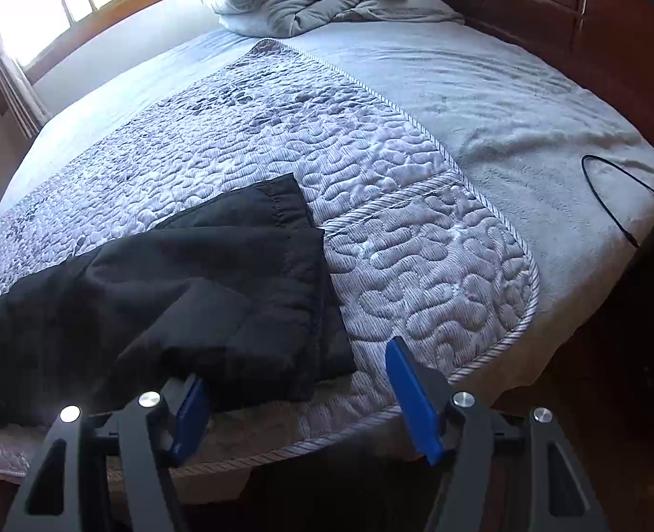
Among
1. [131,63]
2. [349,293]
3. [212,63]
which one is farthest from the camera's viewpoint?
[131,63]

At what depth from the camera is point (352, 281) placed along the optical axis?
228 mm

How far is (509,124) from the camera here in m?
0.326

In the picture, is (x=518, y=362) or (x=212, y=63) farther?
(x=212, y=63)

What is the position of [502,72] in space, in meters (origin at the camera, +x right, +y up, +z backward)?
(0.378, 0.404, -0.433)

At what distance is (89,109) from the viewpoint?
2.718 ft

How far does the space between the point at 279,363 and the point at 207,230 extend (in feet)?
0.467

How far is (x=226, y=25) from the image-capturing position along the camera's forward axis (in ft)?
2.999

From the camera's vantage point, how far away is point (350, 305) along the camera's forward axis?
0.218 metres

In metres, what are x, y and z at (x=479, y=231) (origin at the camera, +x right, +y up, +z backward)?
(0.138, 0.031, -0.237)

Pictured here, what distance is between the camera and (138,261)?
0.229 metres

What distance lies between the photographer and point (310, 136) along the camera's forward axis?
343 mm

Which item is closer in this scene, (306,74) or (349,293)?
(349,293)

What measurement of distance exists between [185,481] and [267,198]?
0.883 ft

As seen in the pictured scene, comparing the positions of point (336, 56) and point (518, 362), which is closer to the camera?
point (518, 362)

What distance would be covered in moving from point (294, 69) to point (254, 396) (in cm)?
59.7

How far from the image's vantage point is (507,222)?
24.0cm

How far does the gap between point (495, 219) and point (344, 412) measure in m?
0.215

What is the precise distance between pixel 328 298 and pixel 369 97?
1.073 feet

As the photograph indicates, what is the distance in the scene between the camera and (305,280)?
0.219 metres

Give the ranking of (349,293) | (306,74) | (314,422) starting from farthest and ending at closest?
(306,74) → (349,293) → (314,422)

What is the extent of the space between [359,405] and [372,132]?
0.971 ft

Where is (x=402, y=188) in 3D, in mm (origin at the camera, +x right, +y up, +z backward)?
(75, 76, -274)
